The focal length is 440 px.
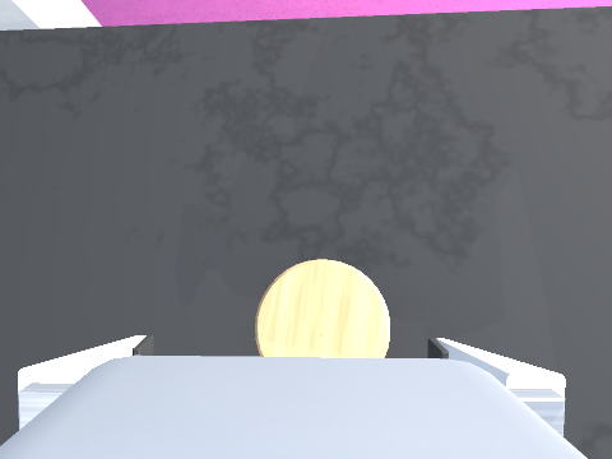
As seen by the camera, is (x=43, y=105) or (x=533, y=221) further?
(x=43, y=105)

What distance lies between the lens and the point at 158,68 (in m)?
0.23

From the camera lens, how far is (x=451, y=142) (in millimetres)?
189

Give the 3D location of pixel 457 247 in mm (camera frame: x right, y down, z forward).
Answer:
(59, 7, 176)

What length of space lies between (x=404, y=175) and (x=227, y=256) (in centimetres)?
8.3

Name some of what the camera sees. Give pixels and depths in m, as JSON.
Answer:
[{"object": "cylinder", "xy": [323, 314], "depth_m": 0.155}]

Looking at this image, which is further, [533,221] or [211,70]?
[211,70]

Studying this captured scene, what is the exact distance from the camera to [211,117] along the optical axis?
0.699 ft

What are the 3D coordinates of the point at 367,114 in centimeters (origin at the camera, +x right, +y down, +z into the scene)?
(2.8, -5.2, 20.0)

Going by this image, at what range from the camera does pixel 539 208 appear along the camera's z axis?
0.17 metres

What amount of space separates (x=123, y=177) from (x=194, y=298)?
73 millimetres

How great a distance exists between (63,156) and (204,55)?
8.9cm

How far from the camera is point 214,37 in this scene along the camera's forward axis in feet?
0.75

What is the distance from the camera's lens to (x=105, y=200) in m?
0.21

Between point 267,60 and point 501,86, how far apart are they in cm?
10.9

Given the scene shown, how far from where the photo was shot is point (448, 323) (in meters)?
0.17

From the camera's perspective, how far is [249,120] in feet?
0.69
